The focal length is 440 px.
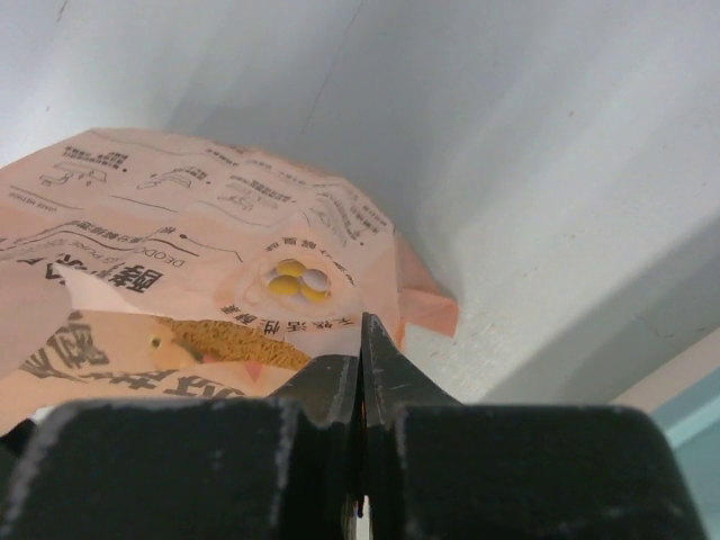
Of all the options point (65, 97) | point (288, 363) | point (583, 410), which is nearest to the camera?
point (583, 410)

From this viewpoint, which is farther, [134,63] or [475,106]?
[134,63]

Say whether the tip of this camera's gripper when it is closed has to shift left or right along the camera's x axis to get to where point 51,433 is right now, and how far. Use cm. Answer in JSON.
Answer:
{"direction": "left", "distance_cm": 2.3}

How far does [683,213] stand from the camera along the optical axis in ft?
0.92

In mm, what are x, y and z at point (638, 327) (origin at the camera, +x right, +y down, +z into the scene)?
(186, 41, 295)

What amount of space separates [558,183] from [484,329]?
0.361 feet

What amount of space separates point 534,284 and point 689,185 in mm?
113

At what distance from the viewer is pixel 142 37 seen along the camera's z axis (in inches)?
12.68

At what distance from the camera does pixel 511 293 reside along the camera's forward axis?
30.5 centimetres

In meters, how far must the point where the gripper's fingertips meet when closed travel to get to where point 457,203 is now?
0.18

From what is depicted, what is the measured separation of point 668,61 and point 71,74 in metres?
0.42

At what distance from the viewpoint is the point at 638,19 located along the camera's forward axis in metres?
0.27

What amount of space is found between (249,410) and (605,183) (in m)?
0.31

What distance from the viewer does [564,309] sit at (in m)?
0.30

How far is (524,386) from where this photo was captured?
1.028 ft

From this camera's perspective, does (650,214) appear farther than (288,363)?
Yes

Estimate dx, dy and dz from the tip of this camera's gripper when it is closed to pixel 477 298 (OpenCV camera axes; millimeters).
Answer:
(81, 4, 160)

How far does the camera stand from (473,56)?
287mm

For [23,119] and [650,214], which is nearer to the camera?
[650,214]

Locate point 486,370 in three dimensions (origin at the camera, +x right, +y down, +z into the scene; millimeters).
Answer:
(88, 74, 316)

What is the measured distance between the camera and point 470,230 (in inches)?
11.94

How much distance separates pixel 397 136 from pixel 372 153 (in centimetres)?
2.0

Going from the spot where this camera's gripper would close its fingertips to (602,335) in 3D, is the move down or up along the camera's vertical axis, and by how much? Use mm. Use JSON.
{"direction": "down", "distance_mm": 30}

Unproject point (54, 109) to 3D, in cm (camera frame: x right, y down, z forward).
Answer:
(-24.2, -12.4, 34.2)

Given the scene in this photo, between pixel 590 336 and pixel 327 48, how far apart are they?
268mm

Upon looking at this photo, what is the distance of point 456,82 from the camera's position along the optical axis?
291 mm

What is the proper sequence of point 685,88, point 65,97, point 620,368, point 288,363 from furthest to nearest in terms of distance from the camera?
1. point 65,97
2. point 620,368
3. point 685,88
4. point 288,363
